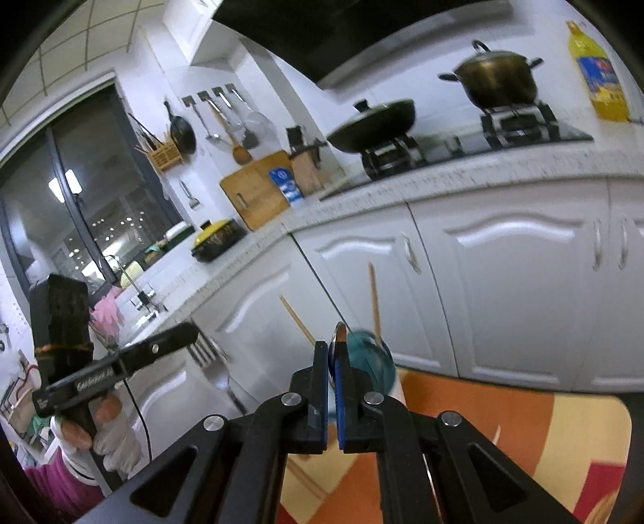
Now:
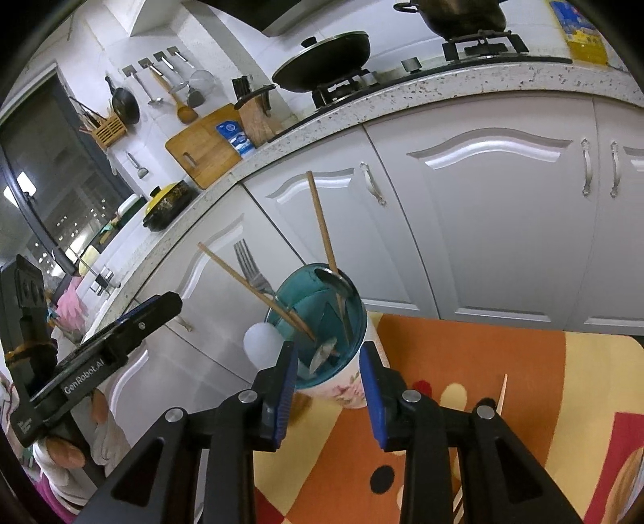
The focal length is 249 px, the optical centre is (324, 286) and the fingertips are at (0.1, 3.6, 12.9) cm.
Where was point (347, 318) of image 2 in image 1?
[382, 378]
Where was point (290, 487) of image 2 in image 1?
[309, 505]
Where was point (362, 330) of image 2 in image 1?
[391, 385]
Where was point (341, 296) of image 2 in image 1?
[380, 360]
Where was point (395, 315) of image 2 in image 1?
[419, 371]
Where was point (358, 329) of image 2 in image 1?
[389, 385]
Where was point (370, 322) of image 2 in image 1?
[397, 378]
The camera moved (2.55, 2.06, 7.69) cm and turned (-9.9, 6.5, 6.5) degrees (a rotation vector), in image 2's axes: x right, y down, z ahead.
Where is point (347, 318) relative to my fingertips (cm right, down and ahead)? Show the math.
In image 1: (382, 378)
Lens distortion: too large to triangulate
Depth ≈ 25.4 cm
Right of the camera = (x − centre x) × depth ÷ focal length = (347 − 324) × 25.4 ÷ 249 = 2.3 cm
Down from the camera = (y − centre y) × depth ÷ focal length = (318 − 286) × 25.4 ÷ 249 = 3.3 cm
From the fingertips = (right, down, depth) − fingertips = (2.3, 3.3, 25.4) − (0.1, 3.6, 12.9) = (2.2, -0.3, 12.5) cm
Is that point where the fingertips would close? no
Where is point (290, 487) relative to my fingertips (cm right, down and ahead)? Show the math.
In image 1: (309, 505)
Lens distortion: too large to triangulate
Depth ≈ 23.6 cm
Right of the camera ≈ -4.4 cm
Down from the camera ≈ 25.5 cm
From the fingertips = (right, down, depth) − fingertips = (-4.4, 25.5, 23.6) − (0.1, 3.6, 12.9) = (-4.5, 21.9, 10.7) cm
Is that point where the fingertips would close? no
